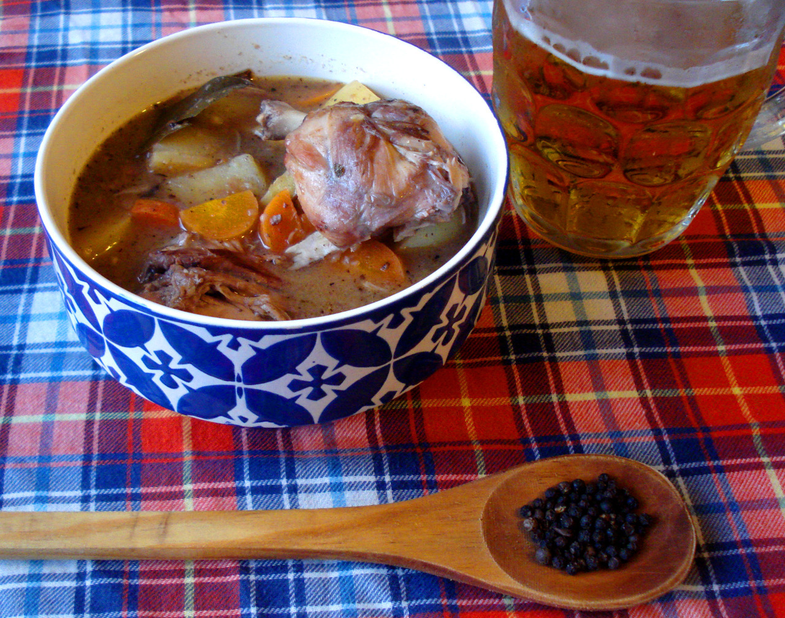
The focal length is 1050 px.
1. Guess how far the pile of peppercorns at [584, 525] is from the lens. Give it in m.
approx. 0.326 metres
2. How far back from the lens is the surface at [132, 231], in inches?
approx. 14.4 inches
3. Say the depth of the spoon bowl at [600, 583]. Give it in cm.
approx. 32.0 centimetres
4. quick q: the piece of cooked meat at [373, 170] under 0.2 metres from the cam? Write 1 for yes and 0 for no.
0
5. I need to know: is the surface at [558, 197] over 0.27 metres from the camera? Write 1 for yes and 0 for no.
1
